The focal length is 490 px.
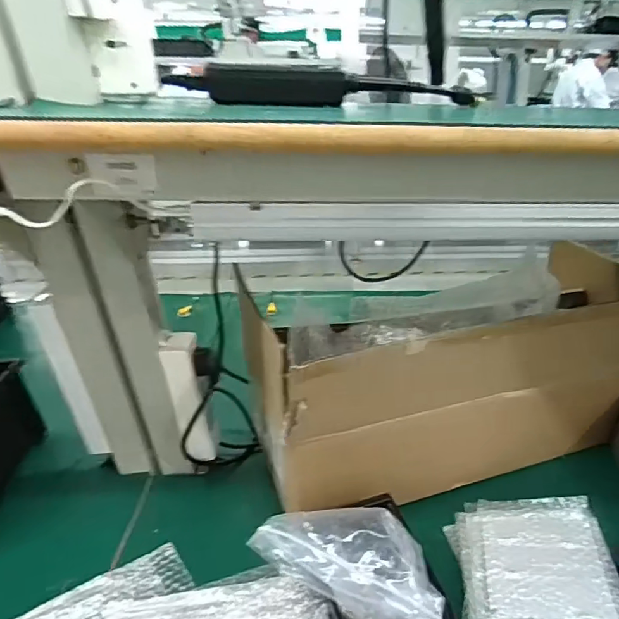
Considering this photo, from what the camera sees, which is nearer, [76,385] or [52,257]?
[52,257]

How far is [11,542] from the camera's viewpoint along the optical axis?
0.652m

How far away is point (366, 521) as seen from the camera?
0.414m

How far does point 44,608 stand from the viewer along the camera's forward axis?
1.686 ft

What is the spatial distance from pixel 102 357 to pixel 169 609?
0.292m

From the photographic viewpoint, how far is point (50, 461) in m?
0.745

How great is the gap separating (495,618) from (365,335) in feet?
1.116

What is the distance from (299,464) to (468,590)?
0.734 ft

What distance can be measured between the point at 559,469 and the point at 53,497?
72.7 centimetres

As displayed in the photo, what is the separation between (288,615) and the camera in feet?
1.495

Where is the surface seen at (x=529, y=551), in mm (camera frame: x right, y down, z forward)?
(249, 274, 488)

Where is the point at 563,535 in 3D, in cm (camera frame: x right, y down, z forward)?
(29.7, 26.4, 50.0)

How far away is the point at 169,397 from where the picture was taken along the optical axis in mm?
625

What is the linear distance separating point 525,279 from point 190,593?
520 millimetres

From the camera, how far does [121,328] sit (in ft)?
1.960

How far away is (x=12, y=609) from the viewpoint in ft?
1.897

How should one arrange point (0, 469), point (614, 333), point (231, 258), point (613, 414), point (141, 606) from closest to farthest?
point (141, 606), point (614, 333), point (613, 414), point (0, 469), point (231, 258)

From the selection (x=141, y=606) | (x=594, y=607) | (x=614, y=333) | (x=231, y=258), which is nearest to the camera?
(x=594, y=607)

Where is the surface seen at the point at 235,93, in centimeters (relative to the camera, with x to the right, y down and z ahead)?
(-6.6, -21.4, 56.8)

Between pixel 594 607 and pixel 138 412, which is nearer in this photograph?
pixel 594 607

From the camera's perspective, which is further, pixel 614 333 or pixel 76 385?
pixel 76 385

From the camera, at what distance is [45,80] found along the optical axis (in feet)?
1.659

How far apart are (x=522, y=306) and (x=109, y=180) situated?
0.478 metres
